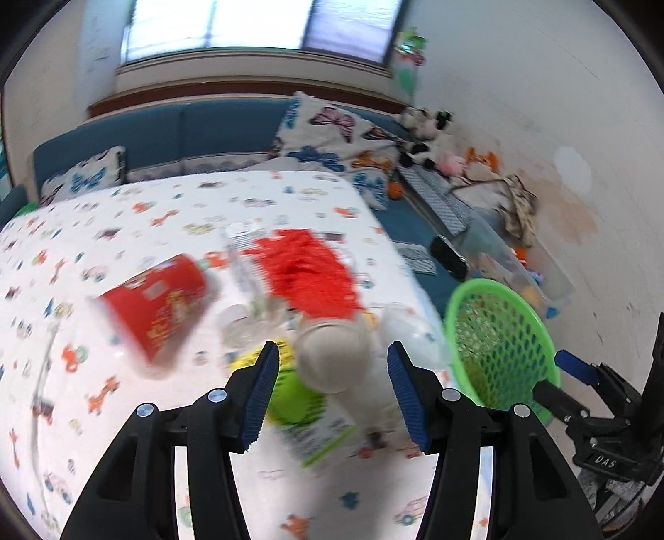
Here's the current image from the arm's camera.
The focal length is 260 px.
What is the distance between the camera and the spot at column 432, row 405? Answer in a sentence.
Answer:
Relative to the camera, the spot at column 432, row 405 sits at a depth of 7.4 cm.
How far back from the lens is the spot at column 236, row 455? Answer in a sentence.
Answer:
Along the camera's viewing axis, the spot at column 236, row 455 is 16.9 cm out.
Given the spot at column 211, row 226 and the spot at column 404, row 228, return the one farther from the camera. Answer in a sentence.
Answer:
Measured from the camera, the farther of the spot at column 211, row 226 and the spot at column 404, row 228 is the spot at column 404, row 228.
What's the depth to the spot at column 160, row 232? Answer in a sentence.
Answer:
The spot at column 160, row 232 is at a depth of 31.8 cm.
